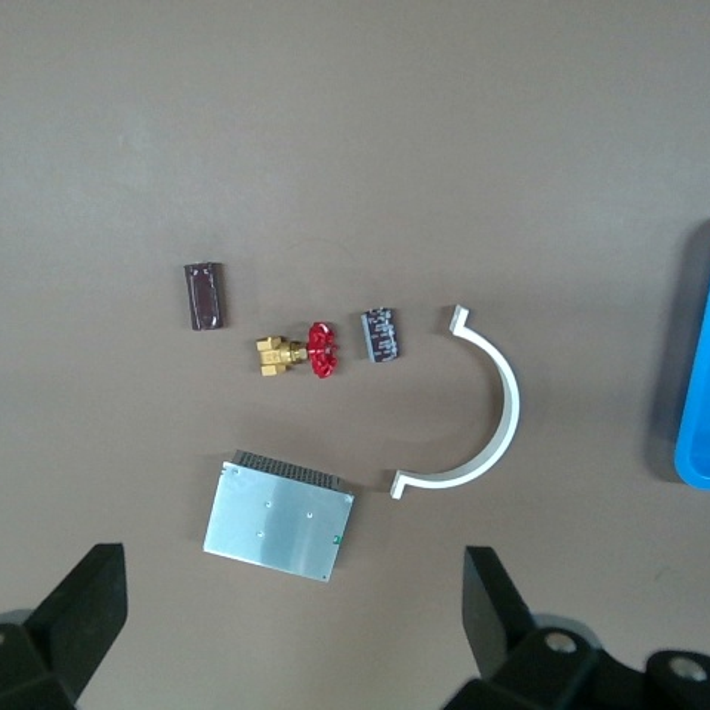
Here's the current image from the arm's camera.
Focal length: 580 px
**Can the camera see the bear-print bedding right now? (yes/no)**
no

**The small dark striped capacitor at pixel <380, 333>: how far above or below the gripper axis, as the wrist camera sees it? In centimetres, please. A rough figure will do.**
Estimate: 6 cm up.

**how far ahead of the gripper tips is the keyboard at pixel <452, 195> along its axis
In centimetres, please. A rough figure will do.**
I can't spot any keyboard.

